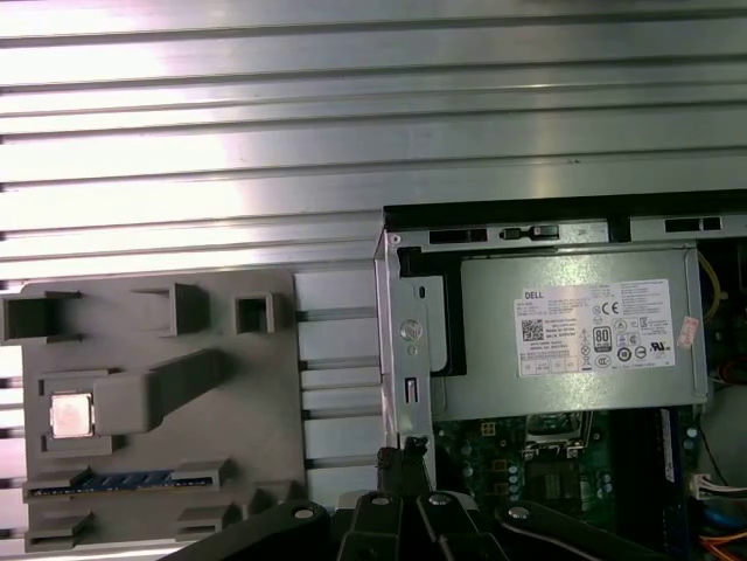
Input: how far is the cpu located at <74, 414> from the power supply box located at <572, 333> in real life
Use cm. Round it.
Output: 36 centimetres
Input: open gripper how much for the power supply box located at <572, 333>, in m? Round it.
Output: 0.08 metres
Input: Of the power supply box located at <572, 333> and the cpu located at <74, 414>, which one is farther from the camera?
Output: the cpu
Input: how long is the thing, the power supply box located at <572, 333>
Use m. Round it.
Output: 0.11 metres
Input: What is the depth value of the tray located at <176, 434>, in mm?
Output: 367 millimetres
